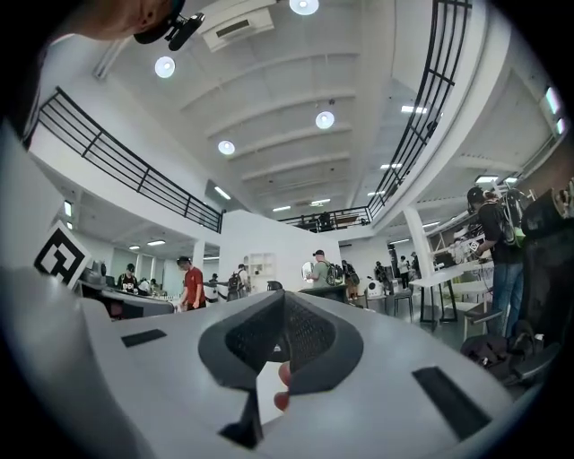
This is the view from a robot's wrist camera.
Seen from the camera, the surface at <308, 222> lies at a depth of 5.96 metres.
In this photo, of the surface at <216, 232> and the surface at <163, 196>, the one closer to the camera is the surface at <163, 196>.
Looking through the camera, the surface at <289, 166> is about 5.82 metres away.
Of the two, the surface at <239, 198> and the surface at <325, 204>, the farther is the surface at <325, 204>.
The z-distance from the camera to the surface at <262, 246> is 4.05 metres.
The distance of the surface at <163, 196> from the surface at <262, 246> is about 3.15 metres.
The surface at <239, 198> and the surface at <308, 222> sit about 3.48 metres from each other.
